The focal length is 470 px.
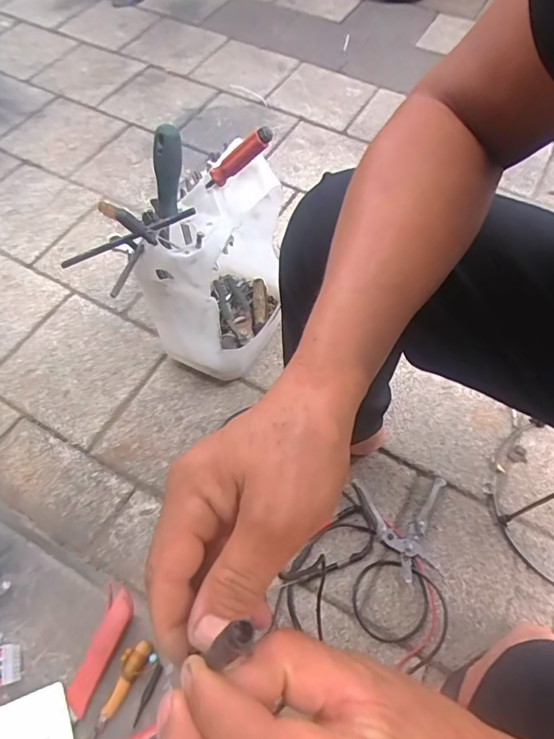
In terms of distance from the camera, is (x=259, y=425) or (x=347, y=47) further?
(x=347, y=47)

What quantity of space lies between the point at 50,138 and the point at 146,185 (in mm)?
301

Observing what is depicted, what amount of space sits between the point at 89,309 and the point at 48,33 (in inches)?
38.89

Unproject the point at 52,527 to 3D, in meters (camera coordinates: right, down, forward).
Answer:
(-0.350, 0.246, 0.730)

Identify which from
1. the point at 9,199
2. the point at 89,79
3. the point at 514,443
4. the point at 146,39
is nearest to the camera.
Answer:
the point at 514,443

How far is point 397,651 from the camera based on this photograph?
0.654 metres

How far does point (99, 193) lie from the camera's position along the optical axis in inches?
42.61

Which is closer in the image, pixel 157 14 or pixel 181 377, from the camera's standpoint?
pixel 181 377

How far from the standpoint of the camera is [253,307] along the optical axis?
0.907m

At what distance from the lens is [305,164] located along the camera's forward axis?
1.179m

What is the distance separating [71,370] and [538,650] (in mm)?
823

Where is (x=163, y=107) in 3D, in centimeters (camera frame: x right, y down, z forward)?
(-30.5, -70.2, 125.7)

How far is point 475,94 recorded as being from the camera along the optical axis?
0.294 m

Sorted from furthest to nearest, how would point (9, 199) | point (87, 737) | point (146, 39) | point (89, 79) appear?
point (146, 39) > point (89, 79) > point (9, 199) > point (87, 737)

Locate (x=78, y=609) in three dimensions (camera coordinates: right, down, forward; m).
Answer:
(-0.220, 0.266, 0.520)

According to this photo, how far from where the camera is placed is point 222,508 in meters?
0.224

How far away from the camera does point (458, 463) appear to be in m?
0.793

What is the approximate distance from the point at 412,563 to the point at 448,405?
28.6 cm

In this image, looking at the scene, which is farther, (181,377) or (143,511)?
(181,377)

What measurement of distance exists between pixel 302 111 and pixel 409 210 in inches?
45.53

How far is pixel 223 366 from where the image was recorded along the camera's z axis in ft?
2.621

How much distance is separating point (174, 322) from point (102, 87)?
2.972 feet

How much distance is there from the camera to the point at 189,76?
4.398 feet
